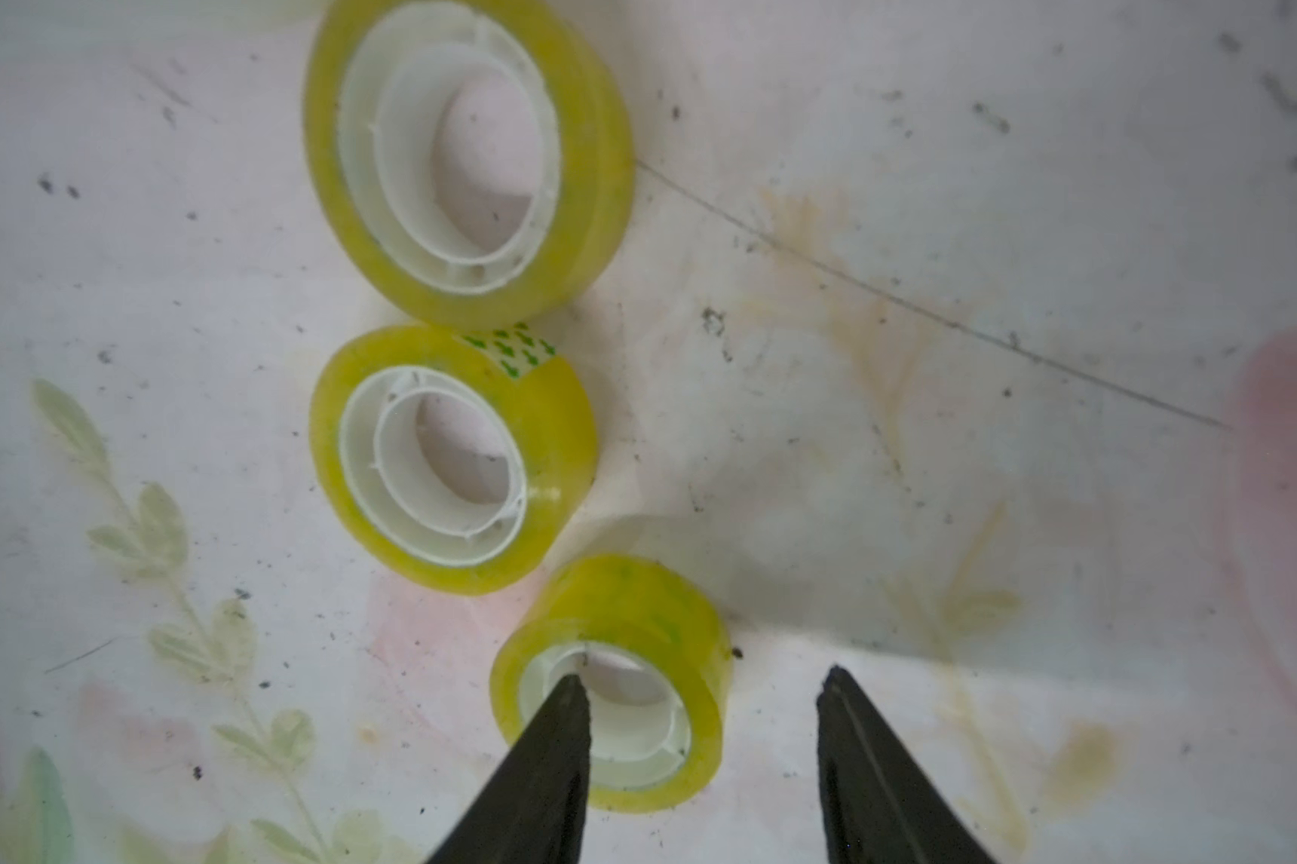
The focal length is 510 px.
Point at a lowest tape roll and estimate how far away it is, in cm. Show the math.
Position in the image: (633, 595)
Edges: (529, 611), (722, 753)
Apparent size = √((722 - 529)² + (753 - 611)²) = 240 px
True size ≈ 4.6 cm
Depth = focal length × true size / apparent size = 510 × 4.6 / 240 = 9.8 cm
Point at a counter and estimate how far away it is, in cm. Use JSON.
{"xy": [999, 240], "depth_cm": 8.0}
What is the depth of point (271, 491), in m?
0.121
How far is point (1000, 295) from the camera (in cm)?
8.3
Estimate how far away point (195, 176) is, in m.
0.100
